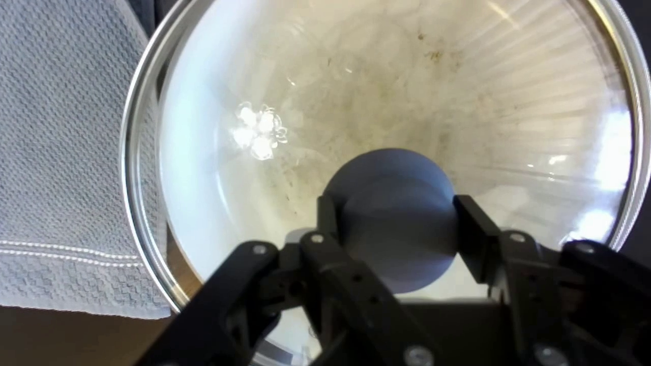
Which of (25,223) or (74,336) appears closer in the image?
(25,223)

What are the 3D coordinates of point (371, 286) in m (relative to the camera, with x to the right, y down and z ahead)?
(0.011, 0.026, 0.093)

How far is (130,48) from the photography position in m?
0.250

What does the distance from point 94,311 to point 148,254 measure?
0.181 m

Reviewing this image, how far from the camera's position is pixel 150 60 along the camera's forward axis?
172mm

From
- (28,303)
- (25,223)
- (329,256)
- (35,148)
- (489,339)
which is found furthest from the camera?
(28,303)

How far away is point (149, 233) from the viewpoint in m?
0.203

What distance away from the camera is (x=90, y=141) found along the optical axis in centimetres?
27.5

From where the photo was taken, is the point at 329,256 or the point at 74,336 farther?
the point at 74,336

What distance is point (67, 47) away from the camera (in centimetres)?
25.3

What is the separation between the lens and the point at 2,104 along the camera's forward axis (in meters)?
0.271

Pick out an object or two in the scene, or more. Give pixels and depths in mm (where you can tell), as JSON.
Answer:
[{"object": "dark round knob", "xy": [400, 239], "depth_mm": 146}, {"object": "glass lid", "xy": [365, 91]}]

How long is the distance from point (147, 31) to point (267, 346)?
220 mm

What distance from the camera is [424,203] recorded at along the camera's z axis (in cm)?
14.5

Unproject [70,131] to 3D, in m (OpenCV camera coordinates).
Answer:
(-0.189, -0.039, 0.274)

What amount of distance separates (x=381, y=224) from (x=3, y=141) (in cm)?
30.0

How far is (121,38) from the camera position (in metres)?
0.248

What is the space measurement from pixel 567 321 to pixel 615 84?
0.526 feet
